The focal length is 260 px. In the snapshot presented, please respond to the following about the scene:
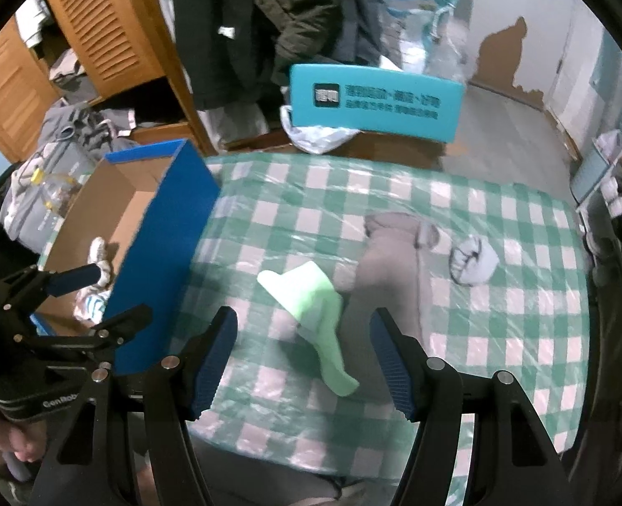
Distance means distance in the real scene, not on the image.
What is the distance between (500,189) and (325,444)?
0.414 metres

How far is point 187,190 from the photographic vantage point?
29.3cm

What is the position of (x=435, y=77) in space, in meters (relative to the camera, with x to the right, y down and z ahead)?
(0.244, -0.334, 0.366)

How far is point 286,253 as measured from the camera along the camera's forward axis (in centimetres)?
32.4

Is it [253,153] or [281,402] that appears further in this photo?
[253,153]

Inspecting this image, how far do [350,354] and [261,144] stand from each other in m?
0.736

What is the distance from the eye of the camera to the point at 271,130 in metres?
0.827

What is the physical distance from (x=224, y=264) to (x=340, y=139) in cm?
34.6

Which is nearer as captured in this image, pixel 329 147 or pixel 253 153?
pixel 253 153

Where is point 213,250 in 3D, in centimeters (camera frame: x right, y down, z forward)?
(-12.7, -0.4, 31.9)

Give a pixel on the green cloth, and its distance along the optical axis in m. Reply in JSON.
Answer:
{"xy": [314, 307], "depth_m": 0.287}

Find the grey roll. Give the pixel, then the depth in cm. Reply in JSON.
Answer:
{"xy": [390, 270], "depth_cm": 26.0}

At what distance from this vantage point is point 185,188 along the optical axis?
11.32 inches

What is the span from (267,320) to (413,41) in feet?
1.835

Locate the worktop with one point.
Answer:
(523, 324)

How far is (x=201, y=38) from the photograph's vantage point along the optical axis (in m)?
0.388

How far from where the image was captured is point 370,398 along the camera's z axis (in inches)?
9.34

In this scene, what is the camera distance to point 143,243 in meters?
0.230

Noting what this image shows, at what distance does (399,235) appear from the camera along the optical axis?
10.54 inches

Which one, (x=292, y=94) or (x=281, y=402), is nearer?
(x=281, y=402)
